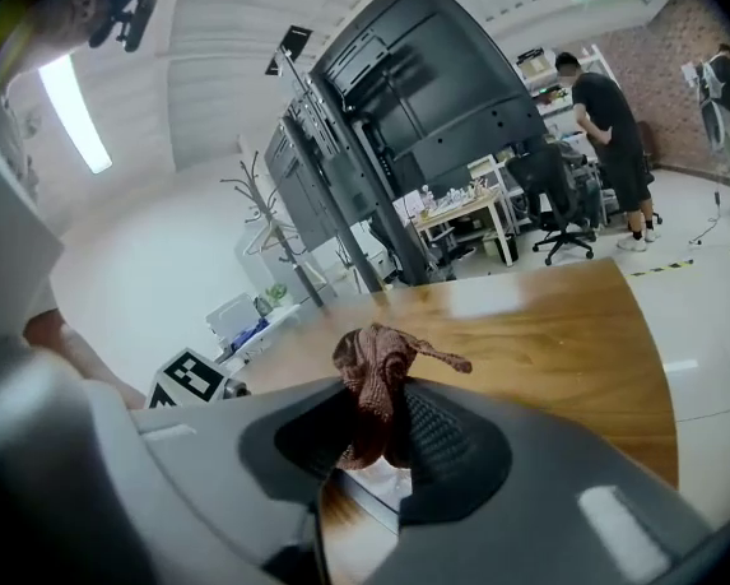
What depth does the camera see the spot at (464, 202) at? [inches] 74.7 in.
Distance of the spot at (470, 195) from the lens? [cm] 193.4 cm.
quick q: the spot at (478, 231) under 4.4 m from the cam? Yes.
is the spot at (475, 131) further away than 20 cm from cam Yes.
